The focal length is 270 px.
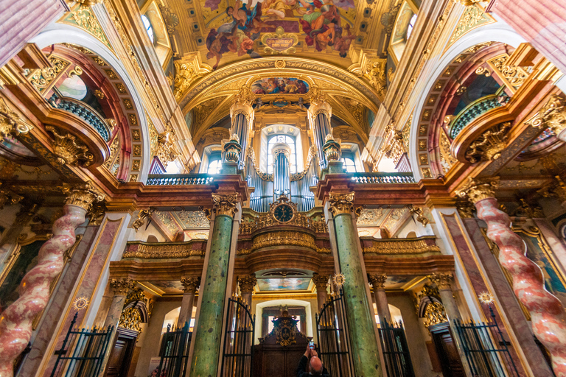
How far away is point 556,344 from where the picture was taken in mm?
5145

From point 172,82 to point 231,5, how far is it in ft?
15.0

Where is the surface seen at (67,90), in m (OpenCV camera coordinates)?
(-6.06, -2.76, 7.45)

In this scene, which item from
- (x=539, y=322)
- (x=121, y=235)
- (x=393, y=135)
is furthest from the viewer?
(x=393, y=135)

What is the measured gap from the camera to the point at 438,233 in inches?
335

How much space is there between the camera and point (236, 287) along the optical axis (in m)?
8.48

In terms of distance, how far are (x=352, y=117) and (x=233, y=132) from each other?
7.44 metres

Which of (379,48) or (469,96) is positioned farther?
(379,48)

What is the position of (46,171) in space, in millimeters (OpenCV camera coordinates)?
(-6621, -485, 7434)

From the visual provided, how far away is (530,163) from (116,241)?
1232 centimetres

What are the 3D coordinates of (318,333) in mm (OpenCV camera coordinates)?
(711, 2955, 5383)

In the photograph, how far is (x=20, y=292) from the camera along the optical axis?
243 inches

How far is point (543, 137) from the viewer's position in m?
6.72

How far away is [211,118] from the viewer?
15883 mm

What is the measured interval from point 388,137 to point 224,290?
9.50 meters

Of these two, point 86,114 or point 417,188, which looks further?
point 417,188

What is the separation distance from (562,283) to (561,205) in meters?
2.26

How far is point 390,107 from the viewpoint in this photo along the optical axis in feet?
38.6

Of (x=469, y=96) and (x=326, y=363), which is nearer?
(x=326, y=363)

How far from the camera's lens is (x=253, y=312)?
33.8 ft

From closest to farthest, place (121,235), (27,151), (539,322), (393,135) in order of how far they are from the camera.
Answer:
(539,322), (27,151), (121,235), (393,135)

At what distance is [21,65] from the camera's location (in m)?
5.25

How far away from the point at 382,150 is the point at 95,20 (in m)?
11.6
